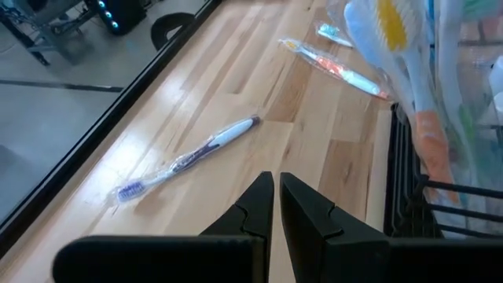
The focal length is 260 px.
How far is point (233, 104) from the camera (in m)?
0.36
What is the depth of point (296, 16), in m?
0.47
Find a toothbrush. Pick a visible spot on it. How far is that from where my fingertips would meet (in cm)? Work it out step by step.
Where the fingertips would meet: pixel (276, 188), depth ≈ 11.0 cm
Toothbrush: pixel (135, 189), depth ≈ 28.1 cm
Forward = object depth − fingertip depth = 28.1 − 11.0 = 17.1 cm
Right of the fingertips ≈ -14.0 cm
Down from the fingertips ≈ 3.1 cm
Distance = √(forward² + right² + down²) = √(17.1² + (-14.0)² + 3.1²) = 22.3 cm
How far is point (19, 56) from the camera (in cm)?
335.7
